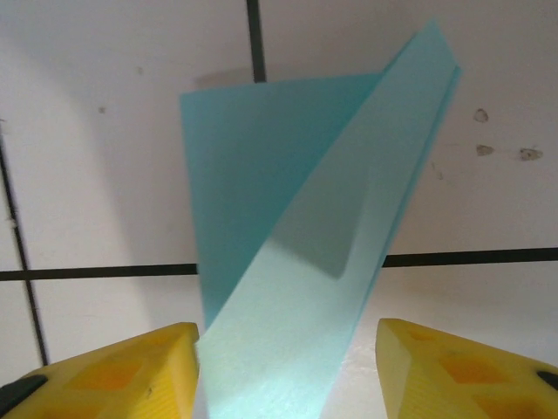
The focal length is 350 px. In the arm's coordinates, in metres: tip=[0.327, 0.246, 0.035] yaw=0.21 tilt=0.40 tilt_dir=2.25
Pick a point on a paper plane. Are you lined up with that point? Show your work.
Paper plane: at (323, 244)
Spot straight below the gripper: (297, 312)
Gap right in the image ≈ 0.009 m
Gap up in the image ≈ 0.023 m
Image right, in the arm's axes = (cos(yaw), sin(yaw)) = (cos(0.21), sin(0.21)) = (0.978, 0.208)
Image up, in the arm's axes = (-sin(yaw), cos(yaw)) = (-0.208, 0.978)
Move = gap right × image right + gap up × image up = 0.009 × (0.978, 0.208) + 0.023 × (-0.208, 0.978) = (0.004, 0.024) m
Target = tip + move = (0.327, 0.246) + (0.004, 0.024) = (0.331, 0.270) m
Length of the move = √(0.004² + 0.024²) = 0.024 m
Lined up (within 0.02 m)? 0.024 ≥ 0.02, so no
